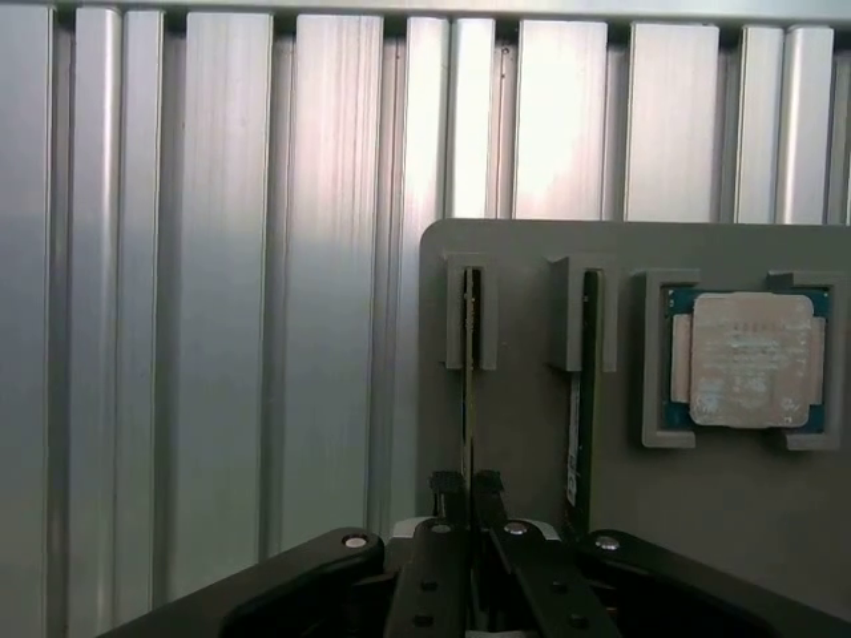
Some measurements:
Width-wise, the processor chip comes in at 3.9cm.
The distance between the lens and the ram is 16.1cm.
